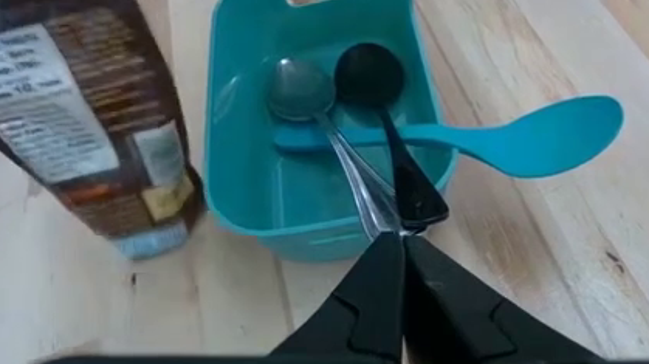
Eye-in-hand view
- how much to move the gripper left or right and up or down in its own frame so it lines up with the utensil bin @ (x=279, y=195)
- The gripper should go 52 millimetres to the left and 50 millimetres down.
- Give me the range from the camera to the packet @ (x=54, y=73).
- I'd say 178 millimetres.
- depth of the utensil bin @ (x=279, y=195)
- Roughly 267 millimetres.
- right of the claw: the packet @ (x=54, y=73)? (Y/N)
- N
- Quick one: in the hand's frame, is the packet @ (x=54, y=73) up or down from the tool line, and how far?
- Roughly 26 millimetres up.
